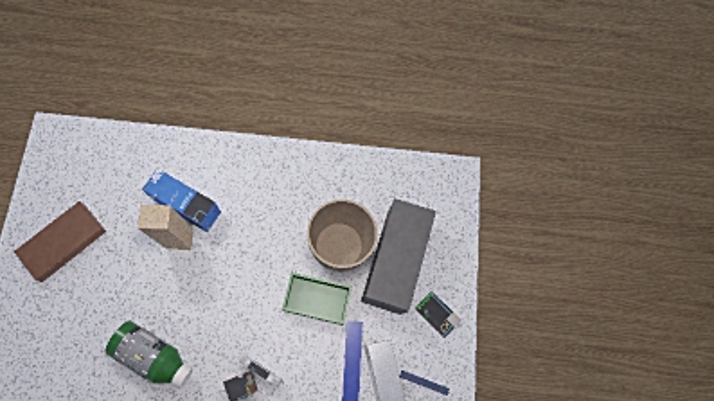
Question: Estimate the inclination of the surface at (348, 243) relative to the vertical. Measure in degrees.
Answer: 90°.

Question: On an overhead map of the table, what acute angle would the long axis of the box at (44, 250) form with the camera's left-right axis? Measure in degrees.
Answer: 44°.

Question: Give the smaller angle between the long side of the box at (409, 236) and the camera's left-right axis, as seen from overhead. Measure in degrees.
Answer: 73°.

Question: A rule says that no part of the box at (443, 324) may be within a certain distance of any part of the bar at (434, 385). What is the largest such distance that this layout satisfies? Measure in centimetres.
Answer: 6.4 cm.

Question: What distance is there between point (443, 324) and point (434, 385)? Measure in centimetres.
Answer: 8.6 cm.

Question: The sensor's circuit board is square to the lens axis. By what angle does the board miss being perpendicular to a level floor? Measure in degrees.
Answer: 71°.

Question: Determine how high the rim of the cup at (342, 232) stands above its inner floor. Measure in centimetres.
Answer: 7.7 cm.

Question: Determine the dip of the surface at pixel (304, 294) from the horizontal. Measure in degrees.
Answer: 0°.

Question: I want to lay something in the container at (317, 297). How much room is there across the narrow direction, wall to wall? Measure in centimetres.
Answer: 4.8 cm.

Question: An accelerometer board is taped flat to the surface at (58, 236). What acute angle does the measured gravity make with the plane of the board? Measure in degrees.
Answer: 90°.

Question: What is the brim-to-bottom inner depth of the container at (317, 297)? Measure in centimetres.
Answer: 2.5 cm.

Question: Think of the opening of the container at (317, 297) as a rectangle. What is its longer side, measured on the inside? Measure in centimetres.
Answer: 8.3 cm.

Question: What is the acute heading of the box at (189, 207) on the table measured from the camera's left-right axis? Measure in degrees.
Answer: 29°.

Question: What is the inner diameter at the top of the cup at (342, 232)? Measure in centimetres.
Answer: 9.0 cm.

